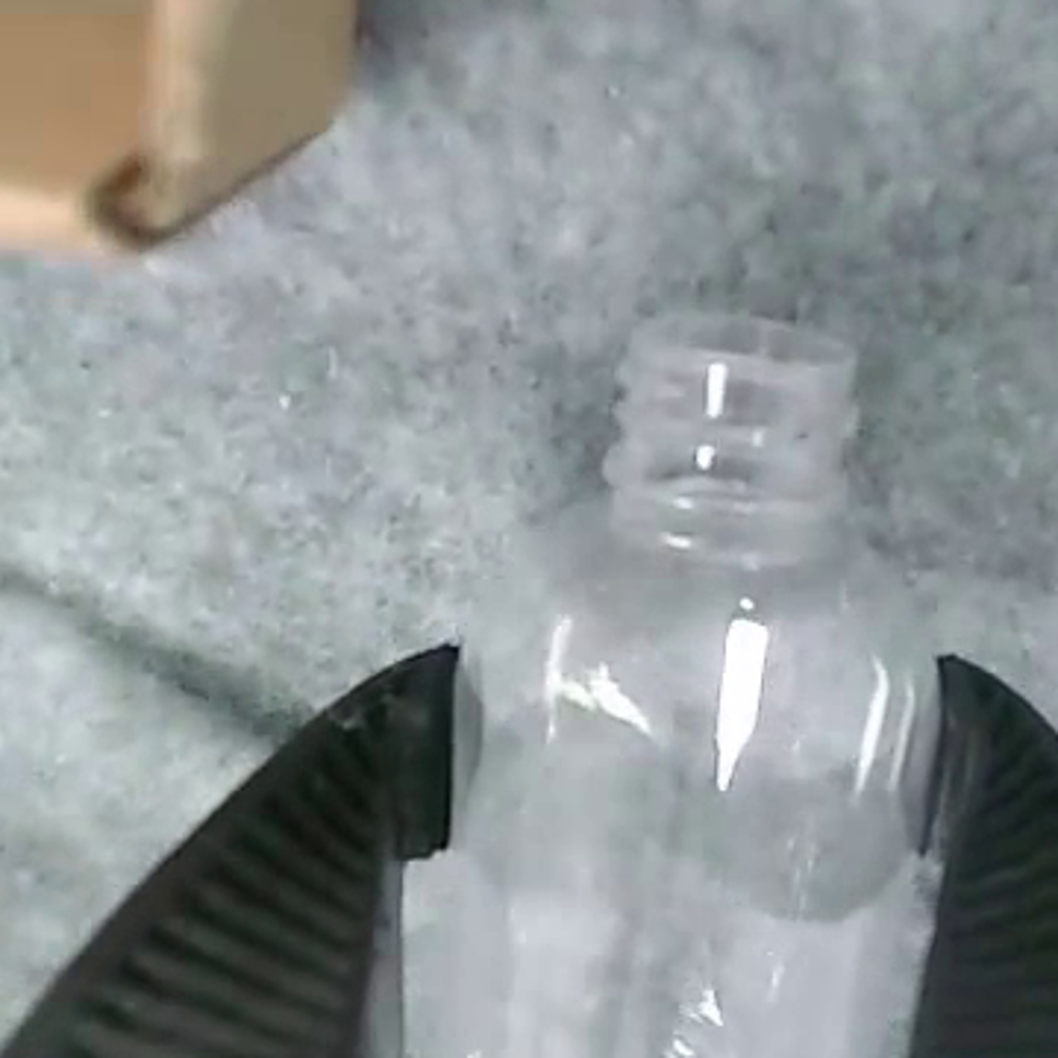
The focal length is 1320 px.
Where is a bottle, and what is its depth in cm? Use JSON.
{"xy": [756, 865], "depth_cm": 12.2}
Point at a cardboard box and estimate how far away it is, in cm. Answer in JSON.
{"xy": [30, 13], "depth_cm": 10.4}
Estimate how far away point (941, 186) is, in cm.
12.1
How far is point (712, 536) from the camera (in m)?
0.118
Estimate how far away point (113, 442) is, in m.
0.131
